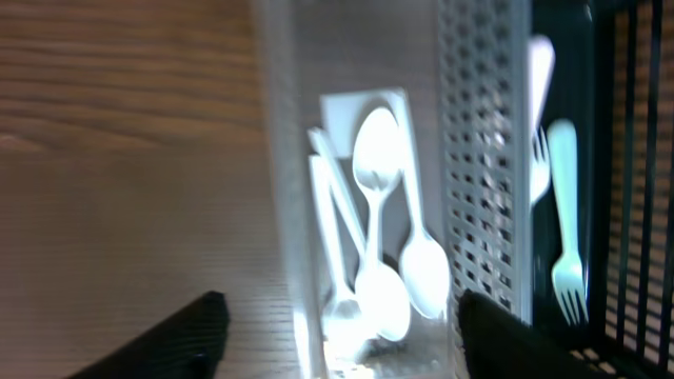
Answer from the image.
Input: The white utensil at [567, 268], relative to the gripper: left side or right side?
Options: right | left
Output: right
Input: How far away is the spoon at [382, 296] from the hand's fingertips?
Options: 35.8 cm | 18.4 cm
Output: 18.4 cm
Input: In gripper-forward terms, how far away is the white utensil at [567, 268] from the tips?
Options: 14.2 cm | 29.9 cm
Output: 14.2 cm
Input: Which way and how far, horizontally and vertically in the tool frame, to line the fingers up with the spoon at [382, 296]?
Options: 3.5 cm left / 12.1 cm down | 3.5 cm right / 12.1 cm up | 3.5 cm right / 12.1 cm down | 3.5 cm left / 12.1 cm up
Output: 3.5 cm right / 12.1 cm down
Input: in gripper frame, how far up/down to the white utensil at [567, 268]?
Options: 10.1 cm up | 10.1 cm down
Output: 10.1 cm down
